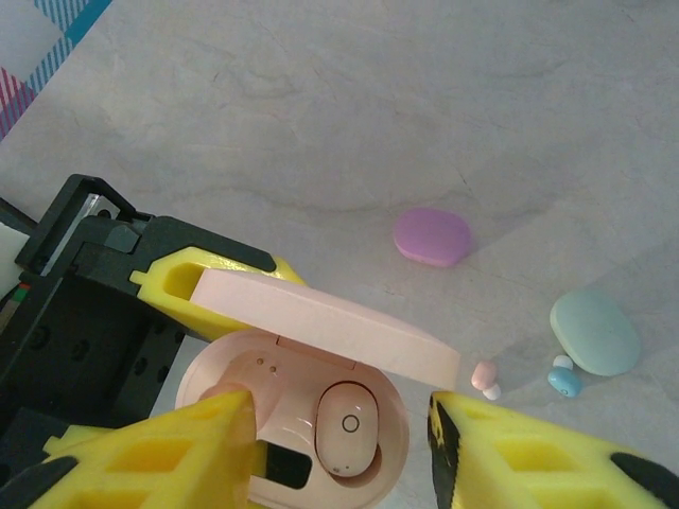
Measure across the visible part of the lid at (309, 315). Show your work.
Real size: about 5.4 cm
Edge pixels: (201, 279), (457, 366)
Apparent size = sqrt((457 - 201)^2 + (366 - 279)^2) = 270 px
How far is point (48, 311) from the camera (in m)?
0.113
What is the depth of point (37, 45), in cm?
54.4
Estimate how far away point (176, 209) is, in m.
0.413
